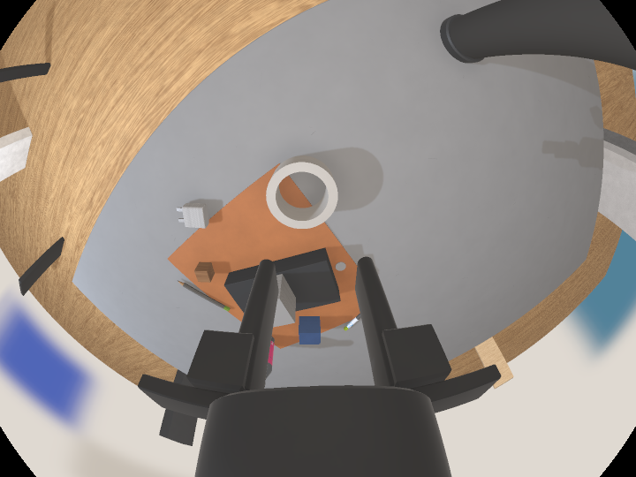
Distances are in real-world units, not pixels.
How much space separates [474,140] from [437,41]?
0.623 ft

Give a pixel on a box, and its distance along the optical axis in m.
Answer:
[299,277], 0.411 m

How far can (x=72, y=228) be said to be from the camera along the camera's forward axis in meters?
1.02

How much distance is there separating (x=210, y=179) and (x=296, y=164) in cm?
16.0

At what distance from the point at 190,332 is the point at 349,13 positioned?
82.2 cm

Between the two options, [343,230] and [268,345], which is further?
[343,230]

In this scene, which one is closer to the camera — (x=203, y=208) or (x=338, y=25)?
(x=338, y=25)

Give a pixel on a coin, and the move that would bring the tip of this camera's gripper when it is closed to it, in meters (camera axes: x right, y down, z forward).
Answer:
(340,266), offset (0.045, 0.036, 0.337)

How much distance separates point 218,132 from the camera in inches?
12.21

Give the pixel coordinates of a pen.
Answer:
(352,322)

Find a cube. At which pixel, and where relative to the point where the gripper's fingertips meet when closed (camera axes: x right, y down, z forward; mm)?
(309, 329), offset (-18, 190, 381)

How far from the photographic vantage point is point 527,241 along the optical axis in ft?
1.49

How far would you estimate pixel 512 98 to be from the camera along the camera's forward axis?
0.27 meters

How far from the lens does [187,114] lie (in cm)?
28.7

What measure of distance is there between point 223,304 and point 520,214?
76.3 centimetres

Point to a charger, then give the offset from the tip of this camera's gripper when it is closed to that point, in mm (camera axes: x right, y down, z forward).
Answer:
(194, 215), offset (-212, -59, 242)

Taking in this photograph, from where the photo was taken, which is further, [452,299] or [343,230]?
[452,299]

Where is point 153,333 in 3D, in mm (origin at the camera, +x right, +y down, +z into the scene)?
(-552, 318, 586)

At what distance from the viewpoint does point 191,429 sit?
1457mm

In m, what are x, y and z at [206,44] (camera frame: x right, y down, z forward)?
(-0.471, -0.818, 0.641)

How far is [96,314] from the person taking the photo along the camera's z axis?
153.8 centimetres

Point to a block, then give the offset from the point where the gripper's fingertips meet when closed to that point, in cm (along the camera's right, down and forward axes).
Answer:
(284, 304), offset (-5.4, 9.0, 25.2)

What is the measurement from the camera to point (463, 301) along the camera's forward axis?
1.813 feet
